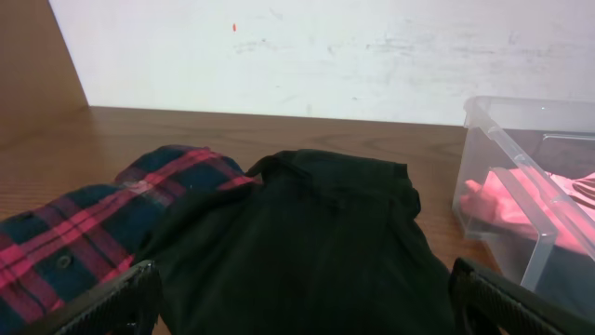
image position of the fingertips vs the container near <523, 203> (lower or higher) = Lower
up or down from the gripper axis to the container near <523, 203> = Down
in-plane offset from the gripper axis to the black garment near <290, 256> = 0.007 m to the left; 0.110 m down
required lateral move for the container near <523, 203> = Right
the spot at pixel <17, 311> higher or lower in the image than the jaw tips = Lower
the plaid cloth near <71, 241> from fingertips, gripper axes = 0.194 m to the left; 0.096 m down; 0.130 m forward
